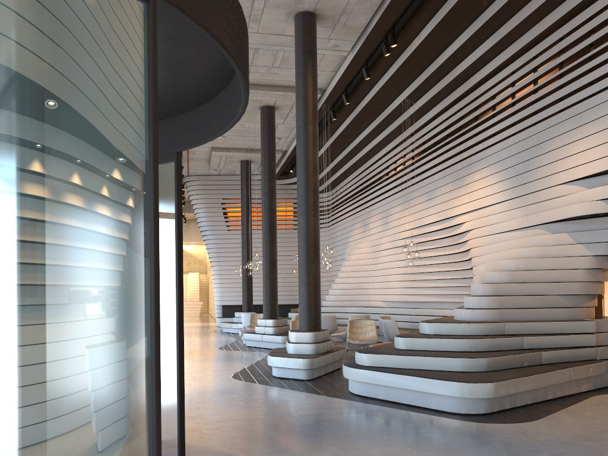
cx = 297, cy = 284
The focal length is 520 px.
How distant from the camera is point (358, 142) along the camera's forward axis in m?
14.9

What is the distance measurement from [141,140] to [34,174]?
405 mm

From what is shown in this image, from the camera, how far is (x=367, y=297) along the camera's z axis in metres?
15.6

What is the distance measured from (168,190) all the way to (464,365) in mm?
3988

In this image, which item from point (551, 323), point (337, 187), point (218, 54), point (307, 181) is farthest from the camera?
point (337, 187)

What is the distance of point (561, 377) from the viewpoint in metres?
6.34

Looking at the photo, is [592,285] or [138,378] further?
[592,285]

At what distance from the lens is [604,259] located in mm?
7297

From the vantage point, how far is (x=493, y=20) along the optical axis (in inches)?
325

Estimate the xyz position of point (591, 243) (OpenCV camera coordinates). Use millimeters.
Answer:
(4093, -570, 7294)

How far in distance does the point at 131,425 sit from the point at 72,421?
21 cm

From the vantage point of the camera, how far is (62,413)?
1610 millimetres

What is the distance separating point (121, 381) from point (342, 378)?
21.9 ft

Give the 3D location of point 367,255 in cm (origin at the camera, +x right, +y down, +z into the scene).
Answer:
(209, -88, 1582)

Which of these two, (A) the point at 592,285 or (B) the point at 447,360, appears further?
(A) the point at 592,285

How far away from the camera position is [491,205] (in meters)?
9.52

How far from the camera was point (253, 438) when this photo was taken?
4840mm

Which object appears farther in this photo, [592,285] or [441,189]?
[441,189]

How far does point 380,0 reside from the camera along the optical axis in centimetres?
838

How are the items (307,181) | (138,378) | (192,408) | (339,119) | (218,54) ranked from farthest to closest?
(339,119) > (307,181) > (192,408) > (218,54) > (138,378)

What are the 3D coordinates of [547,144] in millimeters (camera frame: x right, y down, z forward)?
(3780, -2124, 7940)

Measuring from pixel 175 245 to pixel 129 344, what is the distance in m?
2.35

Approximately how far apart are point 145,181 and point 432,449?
3527mm
